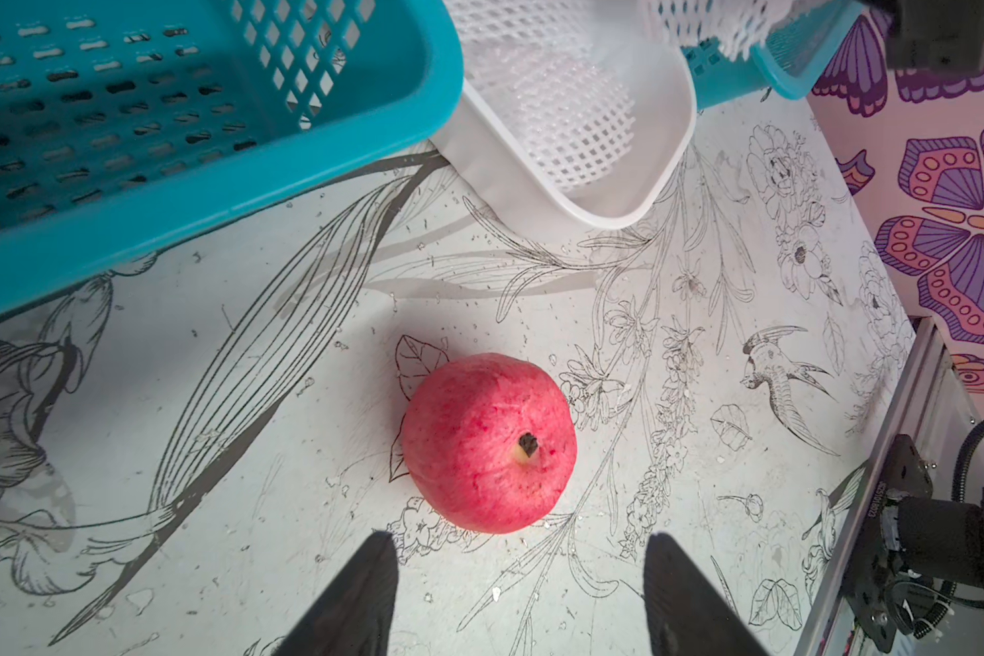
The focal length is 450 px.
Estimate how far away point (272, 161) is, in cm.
11.3
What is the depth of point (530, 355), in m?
0.265
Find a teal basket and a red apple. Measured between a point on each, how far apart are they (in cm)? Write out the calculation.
Teal basket: at (177, 67), depth ≈ 19.6 cm
Red apple: at (486, 433), depth ≈ 16.9 cm
Difference in the image plane ≈ 20.0 cm
Depth difference = 19.6 − 16.9 = 2.7 cm
Total distance = √(difference in the image plane² + depth difference²) = √(20.0² + 2.7²) = 20.2 cm
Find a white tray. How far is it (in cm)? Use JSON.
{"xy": [473, 141], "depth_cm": 22.3}
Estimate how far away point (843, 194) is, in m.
0.531
